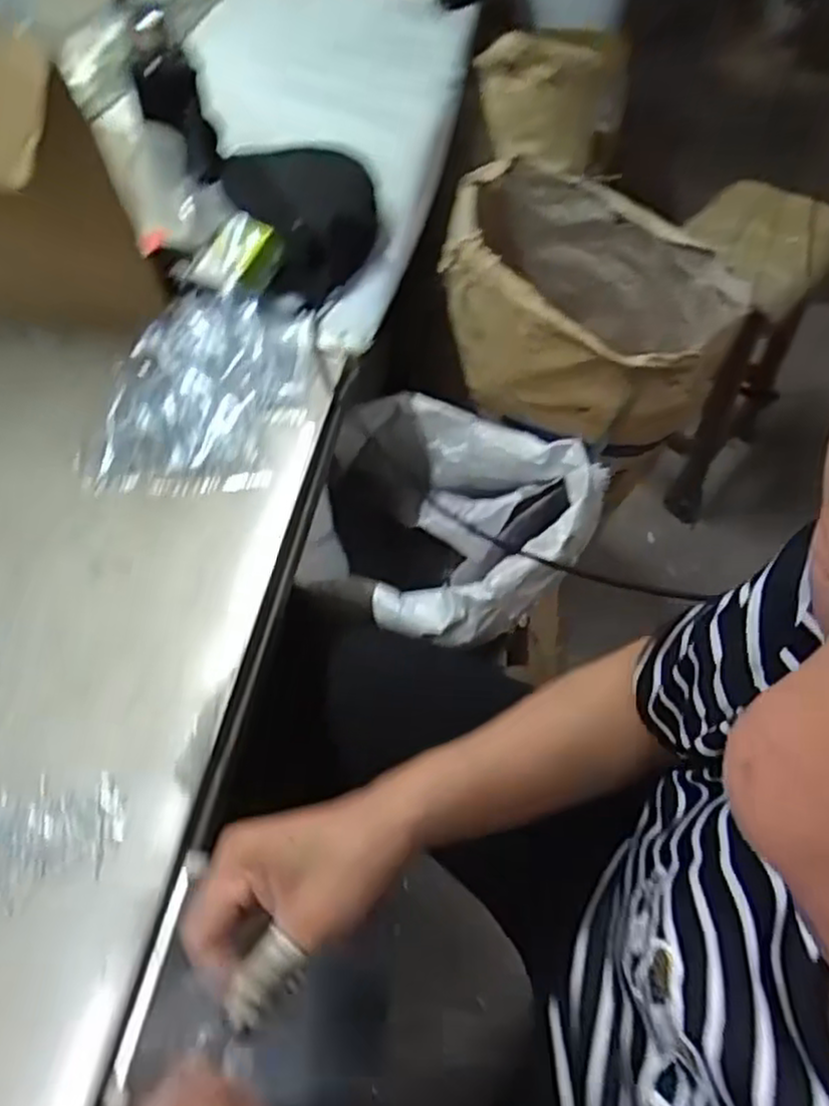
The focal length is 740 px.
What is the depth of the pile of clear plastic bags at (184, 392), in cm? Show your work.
Endpoints: (113, 390), (312, 389)
Actual span ~ 17.0 cm
Apparent span = sqrt((312 - 113)**2 + (390 - 389)**2) = 199 px
Depth = focal length * actual span / apparent span = 740 * 17.0 / 199 = 63.2 cm
